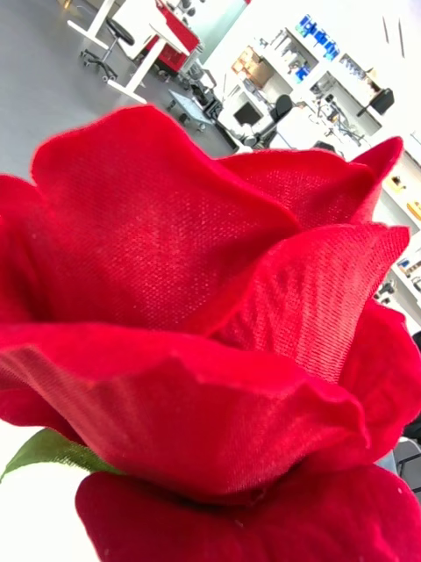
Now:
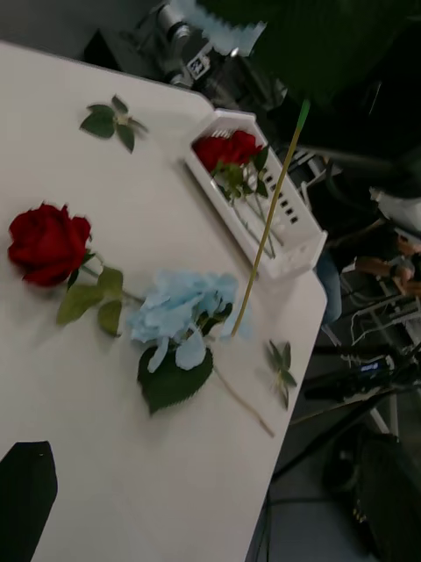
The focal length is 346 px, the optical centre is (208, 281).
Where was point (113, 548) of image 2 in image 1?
out of view
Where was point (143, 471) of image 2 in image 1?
out of view
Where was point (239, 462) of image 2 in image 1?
out of view
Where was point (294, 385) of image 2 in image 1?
out of view
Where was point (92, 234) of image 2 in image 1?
out of view
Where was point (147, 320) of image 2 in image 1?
out of view
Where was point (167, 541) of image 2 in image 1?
out of view
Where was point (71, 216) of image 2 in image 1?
out of view
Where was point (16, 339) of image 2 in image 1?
out of view
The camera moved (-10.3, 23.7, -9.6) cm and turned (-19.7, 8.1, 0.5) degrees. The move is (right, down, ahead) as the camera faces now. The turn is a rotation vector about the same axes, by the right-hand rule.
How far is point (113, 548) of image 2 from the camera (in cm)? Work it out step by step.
Same point in image 1: out of view, so can't triangulate
Depth ≈ 30.1 cm
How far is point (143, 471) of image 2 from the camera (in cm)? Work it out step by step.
Same point in image 1: out of view, so can't triangulate
Depth ≈ 35.4 cm
